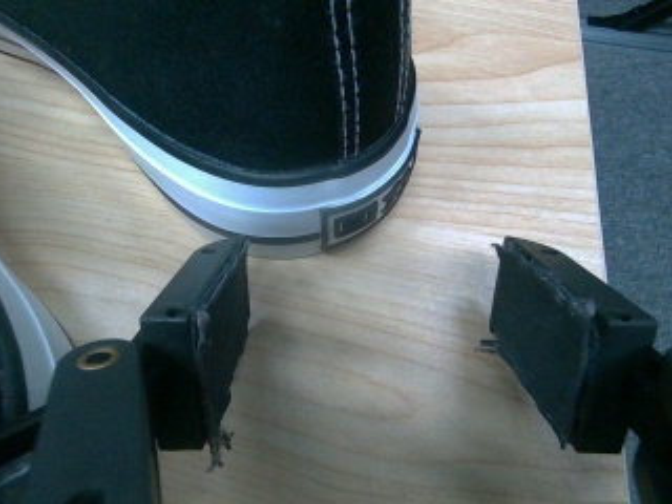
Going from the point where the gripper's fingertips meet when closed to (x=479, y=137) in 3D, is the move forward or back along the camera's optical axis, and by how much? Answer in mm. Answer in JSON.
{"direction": "forward", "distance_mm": 30}

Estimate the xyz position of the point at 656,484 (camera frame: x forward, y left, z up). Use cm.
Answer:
(6.4, -4.5, -3.2)

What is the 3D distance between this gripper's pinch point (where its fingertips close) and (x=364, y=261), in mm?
11

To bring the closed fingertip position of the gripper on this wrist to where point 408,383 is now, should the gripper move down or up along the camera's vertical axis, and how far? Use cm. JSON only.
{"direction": "down", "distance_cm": 2.5}

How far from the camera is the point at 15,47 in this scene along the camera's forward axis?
157 mm

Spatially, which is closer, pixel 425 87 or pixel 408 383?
pixel 408 383

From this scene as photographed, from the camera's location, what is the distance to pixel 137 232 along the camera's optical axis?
127 mm

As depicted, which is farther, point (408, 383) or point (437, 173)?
point (437, 173)

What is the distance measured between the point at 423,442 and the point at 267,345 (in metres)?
0.043

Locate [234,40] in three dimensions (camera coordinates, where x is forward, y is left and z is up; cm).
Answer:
(7.2, 1.6, 3.4)

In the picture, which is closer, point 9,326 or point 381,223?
point 9,326

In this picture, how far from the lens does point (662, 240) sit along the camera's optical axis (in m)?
0.873

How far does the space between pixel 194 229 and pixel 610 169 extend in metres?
1.046

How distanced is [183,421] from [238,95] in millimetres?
55

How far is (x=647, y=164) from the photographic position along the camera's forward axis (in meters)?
0.964

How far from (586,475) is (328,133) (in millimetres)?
92

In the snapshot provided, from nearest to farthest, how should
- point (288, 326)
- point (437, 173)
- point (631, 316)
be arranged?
point (631, 316), point (288, 326), point (437, 173)

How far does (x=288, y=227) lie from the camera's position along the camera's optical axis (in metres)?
0.105

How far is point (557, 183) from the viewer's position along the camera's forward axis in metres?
0.134

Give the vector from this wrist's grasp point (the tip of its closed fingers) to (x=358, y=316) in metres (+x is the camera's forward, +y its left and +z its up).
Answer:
(0.003, 0.001, -0.010)

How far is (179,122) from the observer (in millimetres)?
90

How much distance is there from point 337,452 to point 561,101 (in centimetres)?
12.9

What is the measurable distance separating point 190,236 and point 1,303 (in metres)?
0.050

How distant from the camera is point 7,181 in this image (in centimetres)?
13.7

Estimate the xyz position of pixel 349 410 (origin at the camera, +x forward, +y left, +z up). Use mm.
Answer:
(106, -3, -37)

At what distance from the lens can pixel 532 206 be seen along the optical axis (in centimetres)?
13.0

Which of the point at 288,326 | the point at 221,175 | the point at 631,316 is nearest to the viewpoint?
the point at 631,316
